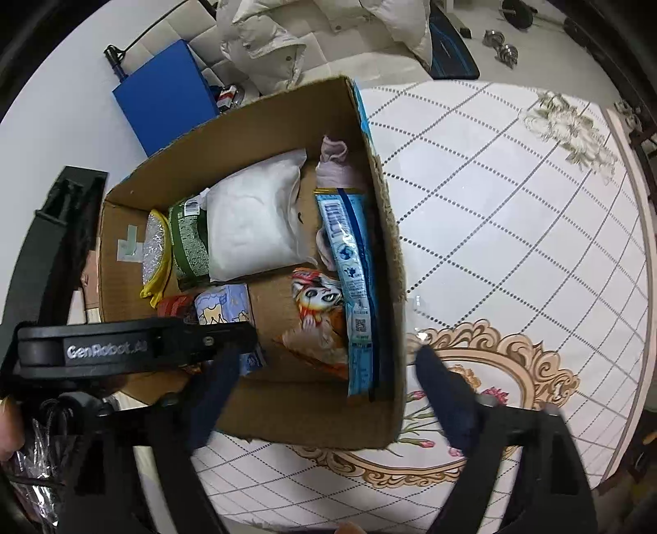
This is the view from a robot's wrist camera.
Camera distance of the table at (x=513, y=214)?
0.202 m from the camera.

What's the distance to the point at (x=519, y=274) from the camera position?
The point at (x=519, y=274) sits about 0.201 m away.

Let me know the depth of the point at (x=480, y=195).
0.212 m.

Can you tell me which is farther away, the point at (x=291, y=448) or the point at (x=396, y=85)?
The point at (x=291, y=448).

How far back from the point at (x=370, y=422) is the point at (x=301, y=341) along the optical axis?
0.045 m farther.

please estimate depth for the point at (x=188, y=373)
Looks like 0.274 m.

